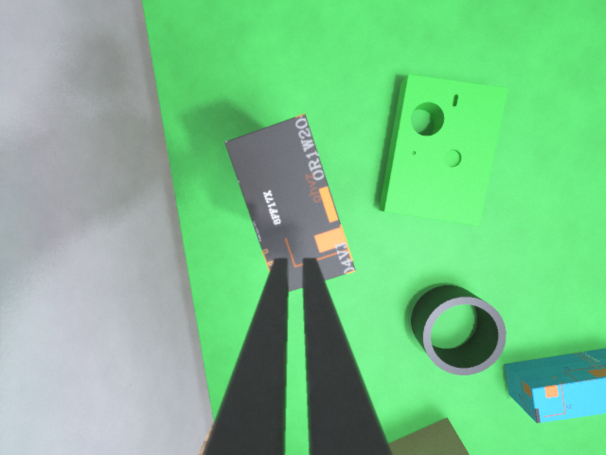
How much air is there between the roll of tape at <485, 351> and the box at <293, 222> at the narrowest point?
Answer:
About 144 mm
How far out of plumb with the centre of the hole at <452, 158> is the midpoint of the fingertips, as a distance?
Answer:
About 176 mm
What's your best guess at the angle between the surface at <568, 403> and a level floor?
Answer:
About 0°
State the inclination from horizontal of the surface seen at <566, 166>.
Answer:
About 0°
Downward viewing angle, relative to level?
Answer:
About 84°
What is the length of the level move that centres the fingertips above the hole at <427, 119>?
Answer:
About 173 mm
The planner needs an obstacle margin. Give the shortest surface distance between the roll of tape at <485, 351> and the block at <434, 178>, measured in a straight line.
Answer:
About 80 mm
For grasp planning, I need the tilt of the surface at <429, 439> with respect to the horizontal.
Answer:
About 90°
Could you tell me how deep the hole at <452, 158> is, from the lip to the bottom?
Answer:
About 6 mm
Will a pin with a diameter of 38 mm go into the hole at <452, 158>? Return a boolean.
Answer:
False
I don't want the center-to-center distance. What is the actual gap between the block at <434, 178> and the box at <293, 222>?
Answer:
About 61 mm
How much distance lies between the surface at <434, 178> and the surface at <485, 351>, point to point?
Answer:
About 213 mm
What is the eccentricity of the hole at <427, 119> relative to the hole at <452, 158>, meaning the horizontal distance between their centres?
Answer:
About 53 mm
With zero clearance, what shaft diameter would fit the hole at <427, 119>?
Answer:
About 37 mm
